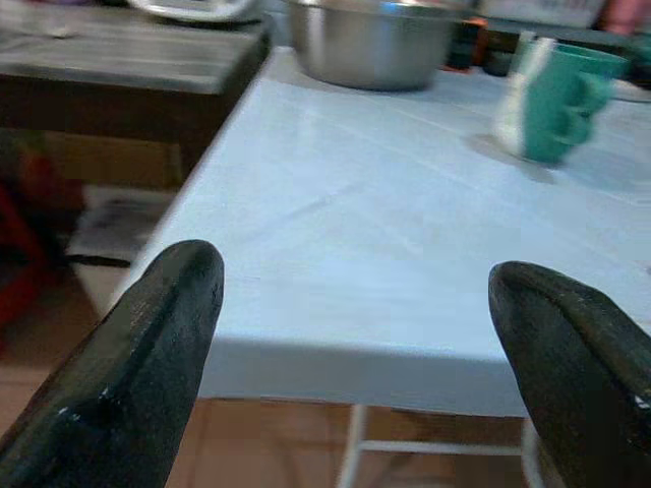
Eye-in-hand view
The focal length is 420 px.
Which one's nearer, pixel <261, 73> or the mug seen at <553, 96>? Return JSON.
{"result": "mug seen at <553, 96>"}
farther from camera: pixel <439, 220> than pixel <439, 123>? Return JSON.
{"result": false}
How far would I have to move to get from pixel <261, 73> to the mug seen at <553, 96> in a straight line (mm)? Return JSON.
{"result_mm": 389}
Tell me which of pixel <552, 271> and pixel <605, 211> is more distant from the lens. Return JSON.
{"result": "pixel <605, 211>"}
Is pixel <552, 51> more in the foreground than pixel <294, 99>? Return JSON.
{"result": true}
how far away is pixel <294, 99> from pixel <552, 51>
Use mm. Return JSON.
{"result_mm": 273}
